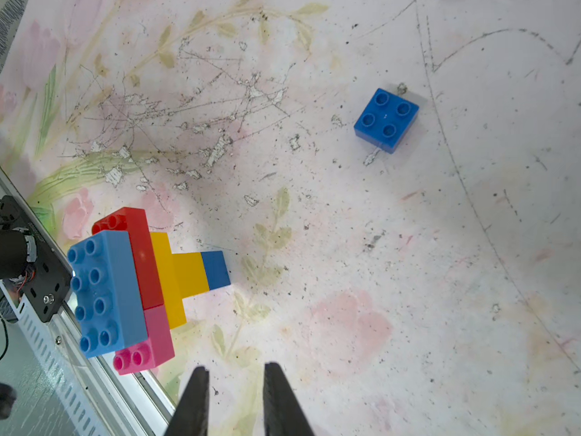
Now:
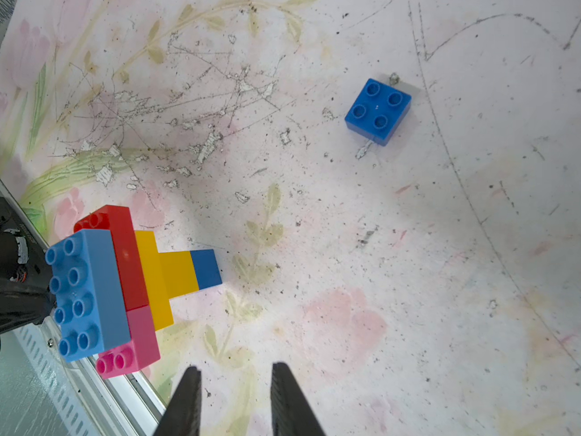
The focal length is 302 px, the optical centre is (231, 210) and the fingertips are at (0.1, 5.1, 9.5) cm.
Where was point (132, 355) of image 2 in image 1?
[149, 352]
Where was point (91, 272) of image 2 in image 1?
[112, 272]
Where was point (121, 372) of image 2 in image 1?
[138, 369]
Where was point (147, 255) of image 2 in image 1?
[161, 256]
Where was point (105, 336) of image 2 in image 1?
[125, 333]
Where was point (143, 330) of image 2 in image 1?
[159, 328]
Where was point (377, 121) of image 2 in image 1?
[386, 130]
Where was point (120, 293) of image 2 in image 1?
[138, 292]
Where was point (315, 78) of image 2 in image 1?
[324, 86]
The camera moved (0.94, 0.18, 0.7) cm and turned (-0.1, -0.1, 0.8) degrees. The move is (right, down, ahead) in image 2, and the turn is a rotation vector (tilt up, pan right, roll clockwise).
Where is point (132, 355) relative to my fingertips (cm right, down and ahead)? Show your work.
Same point in image 1: (149, 352)
Lens distortion: small
Without the rotation = (149, 352) rotated by (0.1, 0.1, -0.8) degrees = (152, 352)
Parallax in x = 152 - 132 = 20 px
Pixels from centre = 152 - 231 = -79 px
Depth = (focal length * move right - pixels from centre * move ahead) / parallax = (302 * 0.94 - (-79) * 0.7) / 20 = (283.88 - (-55.3)) / 20 = 339.18 / 20 = 17.0 cm
Right of the camera ≈ -5.6 cm
Down from the camera ≈ 7.6 cm
Offset = (right, down, depth) - fingertips = (-5.6, 7.6, 17.0) - (0.1, 5.1, 9.5) = (-5.7, 2.5, 7.5) cm
Is that point where the fingertips would close? no
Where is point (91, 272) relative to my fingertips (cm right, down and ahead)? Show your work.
Same point in image 1: (112, 272)
Lens distortion: small
Without the rotation = (112, 272) rotated by (0.1, 0.1, -0.8) degrees = (114, 273)
Parallax in x = 114 - 91 = 23 px
Pixels from centre = 114 - 231 = -117 px
Depth = (focal length * move right - pixels from centre * move ahead) / parallax = (302 * 0.94 - (-117) * 0.7) / 23 = (283.88 - (-81.9)) / 23 = 365.78 / 23 = 15.9 cm
Right of the camera ≈ -7.4 cm
Down from the camera ≈ 3.0 cm
Offset = (right, down, depth) - fingertips = (-7.4, 3.0, 15.9) - (0.1, 5.1, 9.5) = (-7.5, -2.1, 6.4) cm
Is that point where the fingertips would close? no
